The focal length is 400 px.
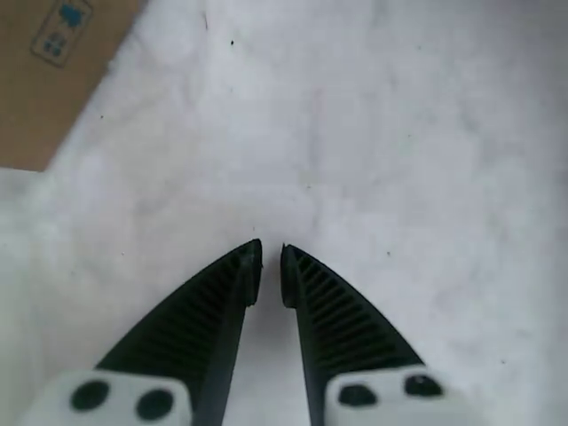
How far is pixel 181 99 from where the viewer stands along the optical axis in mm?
162

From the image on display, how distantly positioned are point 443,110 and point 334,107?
4.3 cm

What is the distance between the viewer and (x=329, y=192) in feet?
0.518

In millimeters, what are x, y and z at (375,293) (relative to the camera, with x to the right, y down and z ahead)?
(33, 31, 155)

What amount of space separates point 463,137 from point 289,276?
90mm

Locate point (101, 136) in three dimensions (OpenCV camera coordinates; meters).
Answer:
(-0.077, -0.031, 0.163)

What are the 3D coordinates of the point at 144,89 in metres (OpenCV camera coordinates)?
(-0.060, -0.050, 0.163)

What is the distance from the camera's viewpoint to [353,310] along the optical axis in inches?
4.13

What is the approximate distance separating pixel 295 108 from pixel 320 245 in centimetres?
5.6

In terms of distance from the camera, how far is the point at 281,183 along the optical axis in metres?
0.159

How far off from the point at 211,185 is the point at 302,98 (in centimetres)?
5.1

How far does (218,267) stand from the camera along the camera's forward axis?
12.2cm

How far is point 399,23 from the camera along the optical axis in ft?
0.525

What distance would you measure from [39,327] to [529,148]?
205 mm

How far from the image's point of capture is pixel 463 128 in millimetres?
156

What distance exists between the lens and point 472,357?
0.499 ft

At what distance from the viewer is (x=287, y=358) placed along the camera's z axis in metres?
0.155

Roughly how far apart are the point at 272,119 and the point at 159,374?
0.353 feet
